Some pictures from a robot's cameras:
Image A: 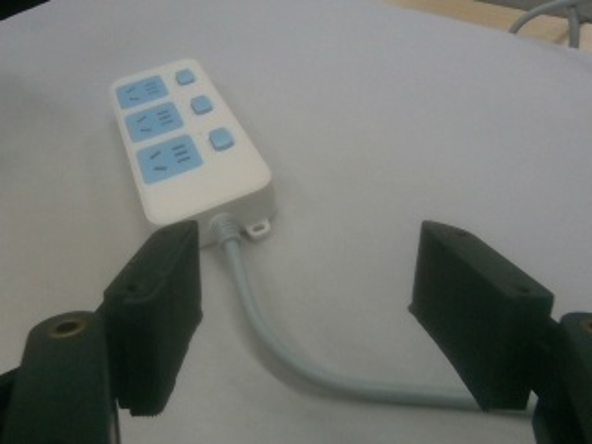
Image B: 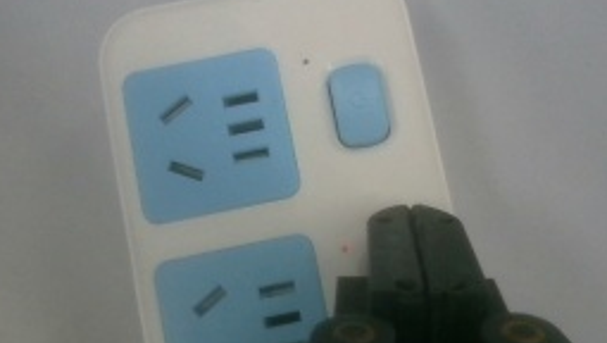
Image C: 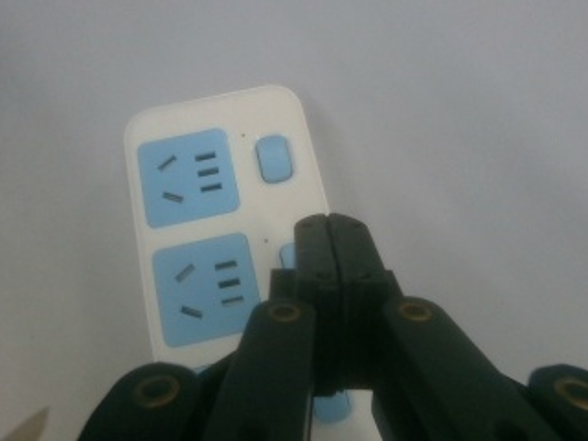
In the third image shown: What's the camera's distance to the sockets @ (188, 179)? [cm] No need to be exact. 15
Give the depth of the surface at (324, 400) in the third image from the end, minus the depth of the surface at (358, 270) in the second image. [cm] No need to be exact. 7
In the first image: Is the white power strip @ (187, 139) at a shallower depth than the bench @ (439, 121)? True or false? True.
